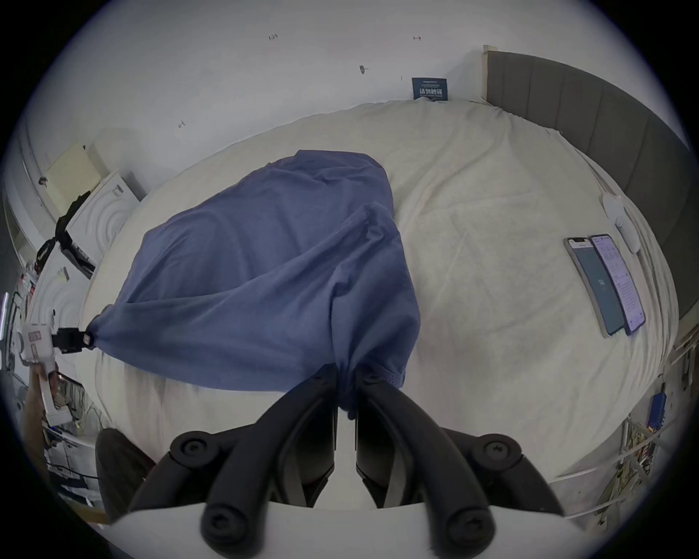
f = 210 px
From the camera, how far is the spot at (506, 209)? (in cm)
21.4 cm
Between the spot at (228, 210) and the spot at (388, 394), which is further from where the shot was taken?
The spot at (228, 210)
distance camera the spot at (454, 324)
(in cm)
16.2 cm
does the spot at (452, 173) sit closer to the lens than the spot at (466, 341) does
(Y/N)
N
